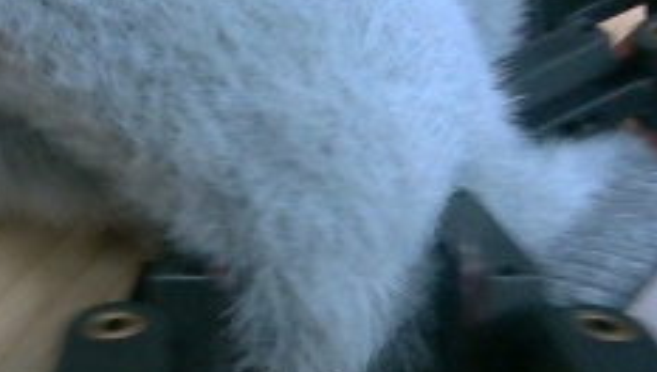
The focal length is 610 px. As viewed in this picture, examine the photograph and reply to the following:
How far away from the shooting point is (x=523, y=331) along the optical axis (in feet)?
0.249

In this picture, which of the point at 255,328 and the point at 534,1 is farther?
the point at 534,1

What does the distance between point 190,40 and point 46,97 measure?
19mm

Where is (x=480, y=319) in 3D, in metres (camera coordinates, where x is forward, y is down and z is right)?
(0.075, 0.016, 0.018)

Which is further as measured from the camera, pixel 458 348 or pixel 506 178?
pixel 506 178

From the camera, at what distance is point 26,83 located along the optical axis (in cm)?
7.1

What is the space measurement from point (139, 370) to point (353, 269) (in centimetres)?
3.0

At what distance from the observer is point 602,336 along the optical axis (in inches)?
2.80

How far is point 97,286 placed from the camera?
0.322 feet

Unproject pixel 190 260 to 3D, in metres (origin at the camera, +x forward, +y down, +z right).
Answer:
(0.078, 0.010, -0.018)

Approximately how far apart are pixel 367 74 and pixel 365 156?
0.011 meters

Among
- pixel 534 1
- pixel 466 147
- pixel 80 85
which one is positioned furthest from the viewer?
pixel 534 1

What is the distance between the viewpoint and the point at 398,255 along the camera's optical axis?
0.274 ft

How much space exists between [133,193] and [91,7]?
23 mm

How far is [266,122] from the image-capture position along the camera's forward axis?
7.7 cm

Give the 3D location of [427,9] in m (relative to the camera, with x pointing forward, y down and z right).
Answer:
(0.090, -0.025, 0.014)

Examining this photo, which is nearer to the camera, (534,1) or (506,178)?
(506,178)

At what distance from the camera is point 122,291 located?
9.8 centimetres

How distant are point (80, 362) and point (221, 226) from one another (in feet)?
0.077

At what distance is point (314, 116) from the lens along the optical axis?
3.12 inches

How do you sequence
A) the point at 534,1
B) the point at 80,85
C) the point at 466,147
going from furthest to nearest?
the point at 534,1 > the point at 466,147 > the point at 80,85

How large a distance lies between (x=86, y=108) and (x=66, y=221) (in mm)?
31

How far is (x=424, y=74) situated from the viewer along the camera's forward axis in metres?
0.088
